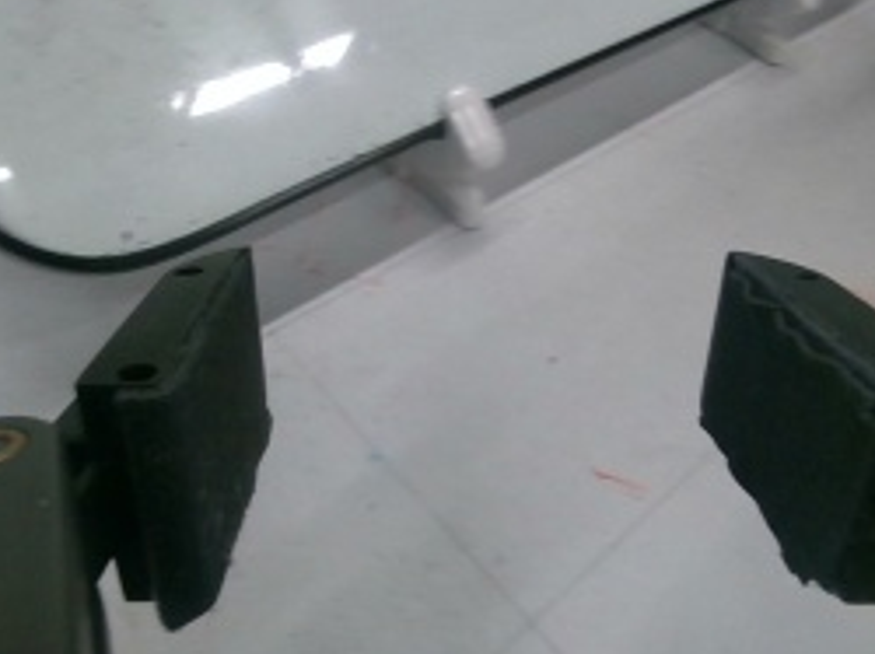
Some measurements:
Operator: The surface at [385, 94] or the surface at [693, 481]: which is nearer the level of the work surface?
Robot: The surface at [693, 481] is lower.
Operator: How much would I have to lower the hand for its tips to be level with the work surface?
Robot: The tips are 71mm up.
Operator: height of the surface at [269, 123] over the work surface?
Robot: It's 41mm up.
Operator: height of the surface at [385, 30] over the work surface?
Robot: It's 48mm up.
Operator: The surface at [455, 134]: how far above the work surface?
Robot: Its height is 31mm.
